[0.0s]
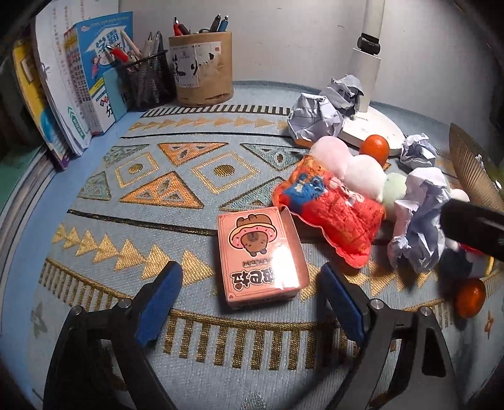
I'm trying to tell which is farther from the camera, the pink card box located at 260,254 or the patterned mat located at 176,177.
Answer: the patterned mat
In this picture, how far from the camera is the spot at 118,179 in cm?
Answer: about 17.3 cm
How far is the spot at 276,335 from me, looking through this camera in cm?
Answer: about 9.6 cm
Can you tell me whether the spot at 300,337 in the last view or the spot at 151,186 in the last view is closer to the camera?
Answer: the spot at 300,337 in the last view
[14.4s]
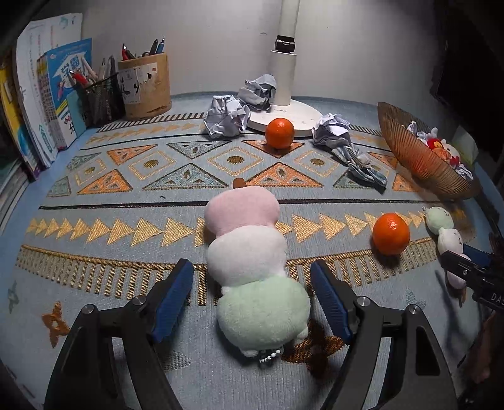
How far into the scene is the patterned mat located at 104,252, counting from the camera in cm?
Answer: about 12.6 cm
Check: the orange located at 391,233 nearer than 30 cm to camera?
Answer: yes
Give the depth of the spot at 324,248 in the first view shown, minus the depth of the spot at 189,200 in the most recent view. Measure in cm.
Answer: -4.1 cm
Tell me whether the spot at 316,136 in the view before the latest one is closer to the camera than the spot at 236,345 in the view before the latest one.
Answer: no
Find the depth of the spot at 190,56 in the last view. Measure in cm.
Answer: about 28.4 cm
